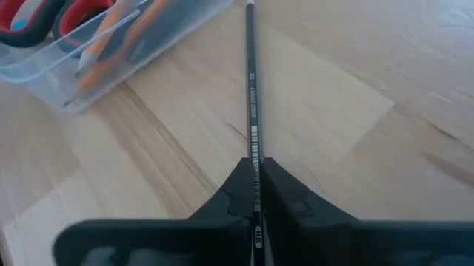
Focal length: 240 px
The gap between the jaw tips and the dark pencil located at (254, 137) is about 1.7 centimeters.
